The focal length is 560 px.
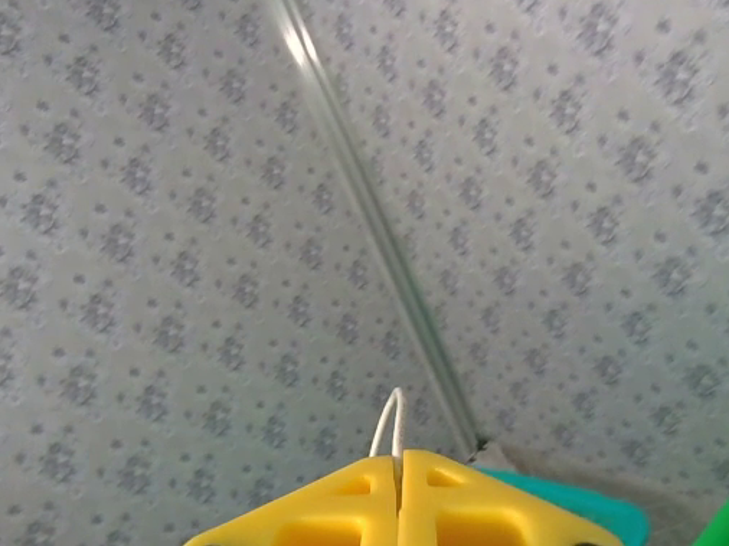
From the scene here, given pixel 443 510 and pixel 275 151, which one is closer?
pixel 443 510

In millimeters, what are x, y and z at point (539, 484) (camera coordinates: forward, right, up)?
(643, 203, -246)

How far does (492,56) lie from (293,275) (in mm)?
404

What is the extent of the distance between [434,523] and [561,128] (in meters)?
0.58

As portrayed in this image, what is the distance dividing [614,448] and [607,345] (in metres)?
0.17

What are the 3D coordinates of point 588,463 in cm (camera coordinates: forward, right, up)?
(80.5, 32.7, -27.8)

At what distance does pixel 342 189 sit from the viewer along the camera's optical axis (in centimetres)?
87.4

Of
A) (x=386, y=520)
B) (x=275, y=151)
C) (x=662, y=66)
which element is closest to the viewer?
(x=386, y=520)

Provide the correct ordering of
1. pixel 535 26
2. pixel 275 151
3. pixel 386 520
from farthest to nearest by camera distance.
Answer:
pixel 275 151 → pixel 535 26 → pixel 386 520

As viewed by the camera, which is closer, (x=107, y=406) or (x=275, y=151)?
(x=107, y=406)

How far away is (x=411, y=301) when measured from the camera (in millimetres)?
917

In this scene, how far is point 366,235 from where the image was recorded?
895 mm

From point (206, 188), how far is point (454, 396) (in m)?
0.53

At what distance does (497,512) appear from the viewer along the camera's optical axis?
0.07 meters

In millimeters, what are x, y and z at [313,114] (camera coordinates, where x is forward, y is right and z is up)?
(850, -76, 239)

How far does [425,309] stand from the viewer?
926 mm

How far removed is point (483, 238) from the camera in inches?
29.71

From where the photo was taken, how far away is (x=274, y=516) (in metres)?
0.07

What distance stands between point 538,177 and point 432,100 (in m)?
0.17

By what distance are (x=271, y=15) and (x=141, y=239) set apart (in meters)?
0.38

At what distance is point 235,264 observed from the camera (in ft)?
2.55

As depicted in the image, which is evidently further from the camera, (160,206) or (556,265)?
(160,206)

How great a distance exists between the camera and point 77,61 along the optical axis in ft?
2.23
